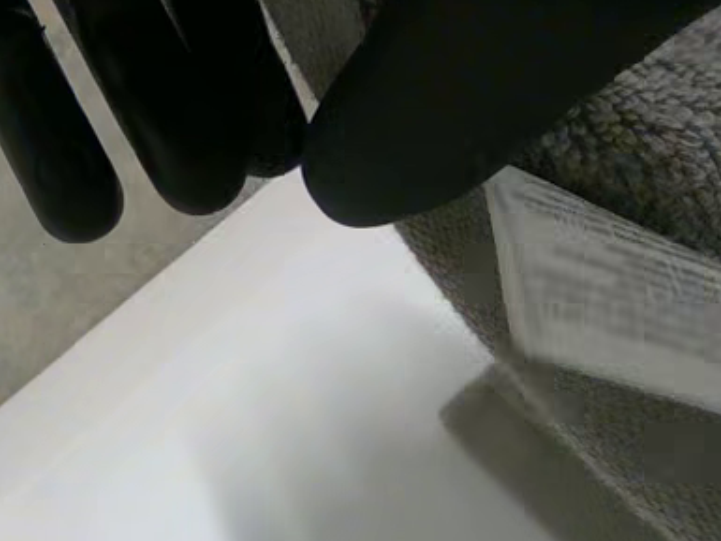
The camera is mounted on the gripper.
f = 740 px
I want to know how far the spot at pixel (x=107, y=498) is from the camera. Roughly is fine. approx. 32 cm
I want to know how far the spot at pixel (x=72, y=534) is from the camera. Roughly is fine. approx. 31 cm
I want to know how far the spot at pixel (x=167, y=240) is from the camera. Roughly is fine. approx. 53 cm
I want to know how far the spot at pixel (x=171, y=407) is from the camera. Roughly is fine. approx. 35 cm
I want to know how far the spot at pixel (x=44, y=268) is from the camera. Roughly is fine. approx. 50 cm
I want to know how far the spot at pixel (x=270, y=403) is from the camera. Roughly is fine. approx. 30 cm
